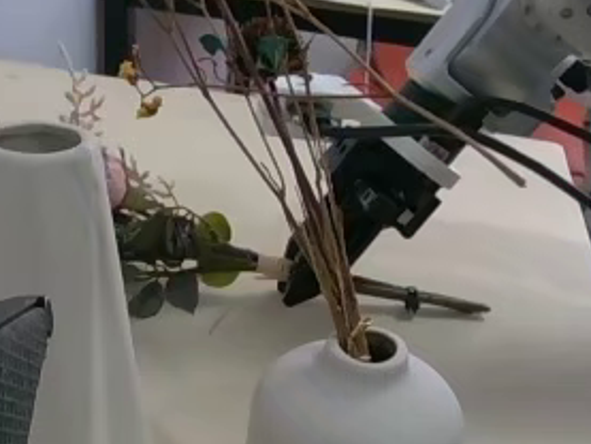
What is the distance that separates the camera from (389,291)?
1.592 ft

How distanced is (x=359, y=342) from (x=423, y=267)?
0.932 ft

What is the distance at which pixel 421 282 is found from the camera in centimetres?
52.2

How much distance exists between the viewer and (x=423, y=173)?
0.436 metres

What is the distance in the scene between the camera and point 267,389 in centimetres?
26.3

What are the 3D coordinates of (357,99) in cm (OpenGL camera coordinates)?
(3.1, 6.2, -43.8)

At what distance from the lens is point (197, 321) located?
0.453m

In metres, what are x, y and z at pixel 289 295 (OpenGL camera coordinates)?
(-0.004, -0.042, -0.472)

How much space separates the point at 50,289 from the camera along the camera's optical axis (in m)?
0.266

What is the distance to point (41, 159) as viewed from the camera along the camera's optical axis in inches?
10.02

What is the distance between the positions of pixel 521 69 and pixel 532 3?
0.038 metres

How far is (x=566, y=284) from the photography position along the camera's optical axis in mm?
541

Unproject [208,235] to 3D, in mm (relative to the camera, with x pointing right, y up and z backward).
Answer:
(-49, -8, -465)

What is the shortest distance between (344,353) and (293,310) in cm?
21.3

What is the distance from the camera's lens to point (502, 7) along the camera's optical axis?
41.1cm

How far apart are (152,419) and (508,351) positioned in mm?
198
